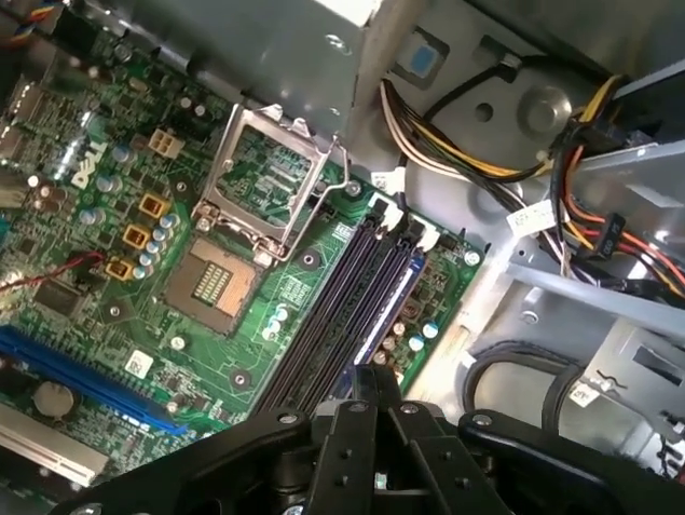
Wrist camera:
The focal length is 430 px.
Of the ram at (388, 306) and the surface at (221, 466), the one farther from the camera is the ram at (388, 306).
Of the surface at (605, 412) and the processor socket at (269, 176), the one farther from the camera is the surface at (605, 412).
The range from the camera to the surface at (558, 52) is 0.218 metres.
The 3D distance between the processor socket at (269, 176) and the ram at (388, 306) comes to 0.088 metres.
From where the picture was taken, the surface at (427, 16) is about 0.220 metres away.
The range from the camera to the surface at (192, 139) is 0.213 metres.
